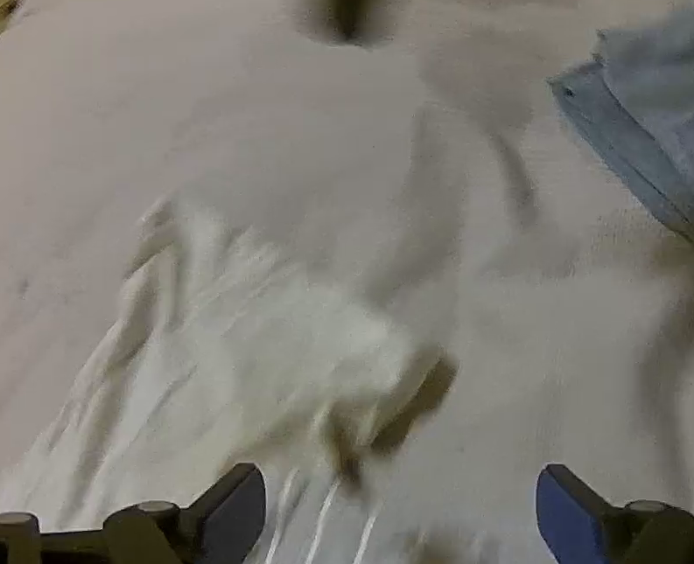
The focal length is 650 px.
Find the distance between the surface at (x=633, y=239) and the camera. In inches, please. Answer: Around 7.4 inches.
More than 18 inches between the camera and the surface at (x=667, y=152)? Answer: No
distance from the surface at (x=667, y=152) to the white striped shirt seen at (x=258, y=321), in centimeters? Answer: Roughly 16.6 centimeters.
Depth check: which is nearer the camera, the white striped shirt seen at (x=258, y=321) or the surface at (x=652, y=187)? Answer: The surface at (x=652, y=187) is closer to the camera.
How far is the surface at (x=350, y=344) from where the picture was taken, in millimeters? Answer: 231 millimeters, roughly.
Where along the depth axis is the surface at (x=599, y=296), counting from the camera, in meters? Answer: I'd estimate 0.185 meters.
